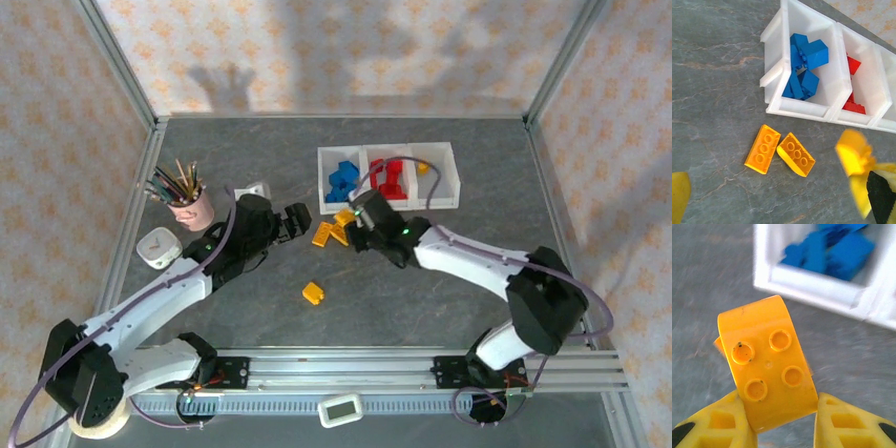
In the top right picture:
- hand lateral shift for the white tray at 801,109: Right 1.4 in.
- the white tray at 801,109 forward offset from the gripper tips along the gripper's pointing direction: 7.4 in.
